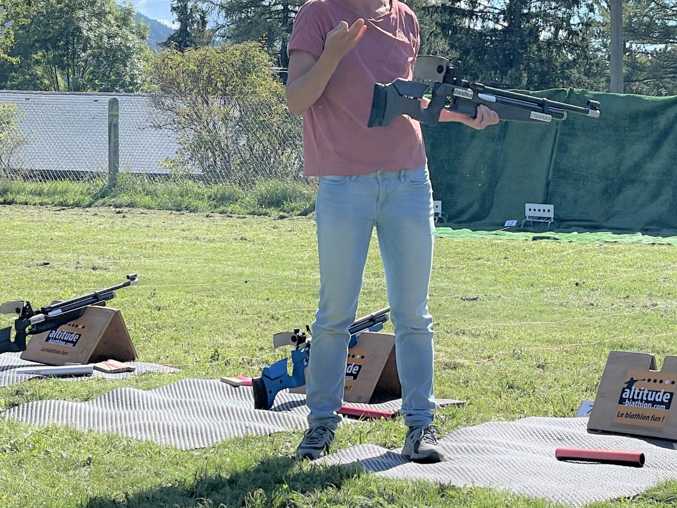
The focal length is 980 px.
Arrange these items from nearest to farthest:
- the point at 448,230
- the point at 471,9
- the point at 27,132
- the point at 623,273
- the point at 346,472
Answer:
the point at 346,472, the point at 623,273, the point at 448,230, the point at 27,132, the point at 471,9

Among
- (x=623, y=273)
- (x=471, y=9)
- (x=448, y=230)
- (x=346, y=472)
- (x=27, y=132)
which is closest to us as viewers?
(x=346, y=472)

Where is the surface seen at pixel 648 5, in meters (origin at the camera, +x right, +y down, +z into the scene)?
(15.35, -12.26, 47.35)

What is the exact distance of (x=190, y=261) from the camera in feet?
34.8

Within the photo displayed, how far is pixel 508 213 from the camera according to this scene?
15.8m

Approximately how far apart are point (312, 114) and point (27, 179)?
16.9m

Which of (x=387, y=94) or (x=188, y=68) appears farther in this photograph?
(x=188, y=68)

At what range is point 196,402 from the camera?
499 centimetres

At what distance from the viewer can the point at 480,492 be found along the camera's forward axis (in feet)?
11.4

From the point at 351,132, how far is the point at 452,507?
1464 mm

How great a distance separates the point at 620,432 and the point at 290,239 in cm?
862

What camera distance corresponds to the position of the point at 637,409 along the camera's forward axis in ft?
14.7

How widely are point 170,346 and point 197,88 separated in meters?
13.4

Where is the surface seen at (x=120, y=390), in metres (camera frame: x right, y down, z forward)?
(-1.13, 0.71, 5.17)

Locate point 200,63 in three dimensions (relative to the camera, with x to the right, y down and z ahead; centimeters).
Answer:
(-272, -377, 1927)

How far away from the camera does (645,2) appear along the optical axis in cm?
4734

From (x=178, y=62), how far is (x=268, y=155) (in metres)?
3.03

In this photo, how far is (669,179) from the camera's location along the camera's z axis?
14935 mm

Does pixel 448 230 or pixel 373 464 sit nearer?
pixel 373 464

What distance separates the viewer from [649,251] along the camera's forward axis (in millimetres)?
11918

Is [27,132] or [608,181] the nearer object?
[608,181]

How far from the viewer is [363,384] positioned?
5092 millimetres

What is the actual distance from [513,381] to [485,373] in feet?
0.78
